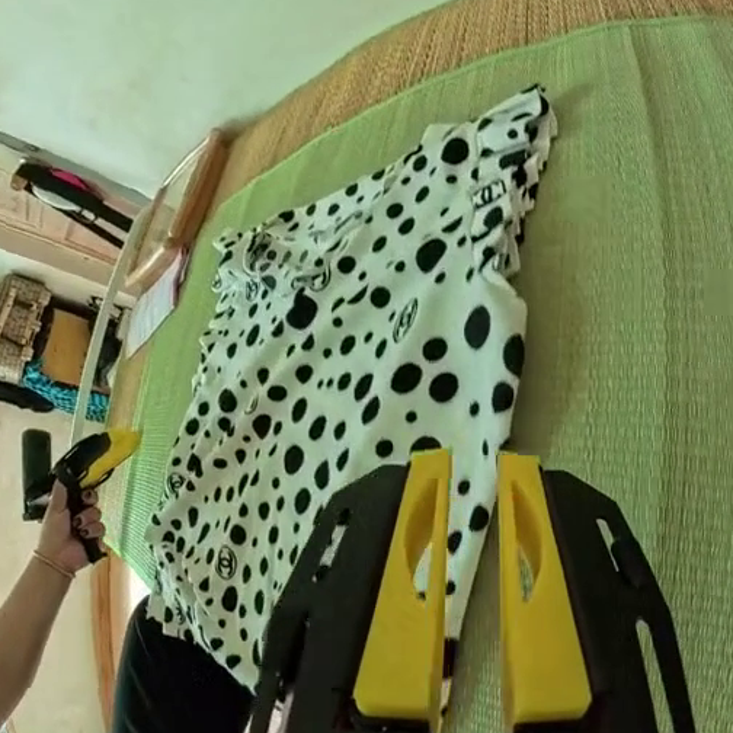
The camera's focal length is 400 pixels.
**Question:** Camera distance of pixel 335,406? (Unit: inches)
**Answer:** 17 in

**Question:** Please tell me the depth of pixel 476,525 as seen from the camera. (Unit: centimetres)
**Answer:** 26 cm

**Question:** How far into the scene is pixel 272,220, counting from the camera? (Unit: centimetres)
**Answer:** 65 cm

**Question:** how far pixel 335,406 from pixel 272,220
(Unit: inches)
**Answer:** 15 in

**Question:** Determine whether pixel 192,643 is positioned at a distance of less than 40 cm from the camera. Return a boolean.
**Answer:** false

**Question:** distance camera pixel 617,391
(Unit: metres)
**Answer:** 0.24 m

